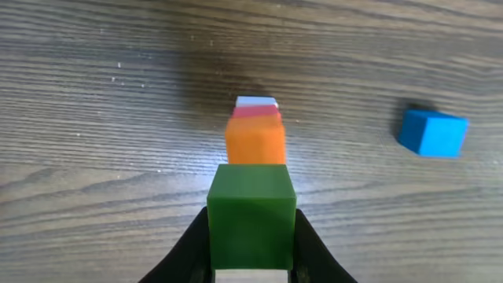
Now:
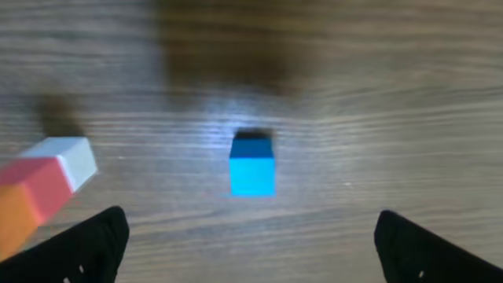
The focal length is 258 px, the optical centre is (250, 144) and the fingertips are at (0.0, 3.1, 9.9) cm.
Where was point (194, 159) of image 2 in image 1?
[364, 128]
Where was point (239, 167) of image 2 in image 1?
[433, 127]
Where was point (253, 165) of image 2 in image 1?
[446, 127]
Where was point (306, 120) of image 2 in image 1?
[474, 96]
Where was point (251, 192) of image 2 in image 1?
[436, 153]
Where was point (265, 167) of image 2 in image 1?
[454, 130]
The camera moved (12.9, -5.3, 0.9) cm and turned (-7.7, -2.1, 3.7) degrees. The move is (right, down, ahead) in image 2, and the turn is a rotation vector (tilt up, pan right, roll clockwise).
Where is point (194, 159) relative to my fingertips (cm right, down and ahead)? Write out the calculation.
Same point in image 1: (364, 128)
Lens distortion: small
With the camera's turn undone = (364, 128) rotated by (7.7, 2.1, -3.7) degrees = (375, 84)
Disparity in x = 375 - 194 = 181 px
Pixels from centre = 375 - 250 = 125 px
Depth = (focal length × move right - pixels from centre × move ahead) / disparity = (258 × 12.9 - 125 × 0.9) / 181 = (3328.2 - 112.5) / 181 = 3215.7 / 181 = 17.8 cm
Right of the camera = (x - centre x) × depth / focal length = (194 - 250) × 17.8 / 258 = -3.9 cm
Down from the camera = (y - centre y) × depth / focal length = (159 - 144) × 17.8 / 258 = 1.0 cm
From the fingertips = (right, down, depth) - fingertips = (-3.9, 1.0, 17.8) - (0.0, 3.1, 9.9) = (-3.9, -2.1, 7.9) cm
If I closed now, would that point be between the fingertips? no
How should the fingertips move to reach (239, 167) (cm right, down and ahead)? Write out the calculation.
Same point in image 1: (433, 127)
Lens distortion: small
With the camera's turn undone = (433, 127) rotated by (7.7, 2.1, -3.7) degrees = (449, 78)
Disparity in x = 449 - 239 = 210 px
Pixels from centre = 449 - 250 = 199 px
Depth = (focal length × move right - pixels from centre × move ahead) / disparity = (258 × 12.9 - 199 × 0.9) / 210 = (3328.2 - 179.1) / 210 = 3149.1 / 210 = 15.0 cm
Right of the camera = (x - centre x) × depth / focal length = (239 - 250) × 15.0 / 258 = -0.6 cm
Down from the camera = (y - centre y) × depth / focal length = (167 - 144) × 15.0 / 258 = 1.3 cm
From the fingertips = (right, down, depth) - fingertips = (-0.6, 1.3, 15.0) - (0.0, 3.1, 9.9) = (-0.6, -1.8, 5.1) cm
If I closed now, would that point be between the fingertips? no
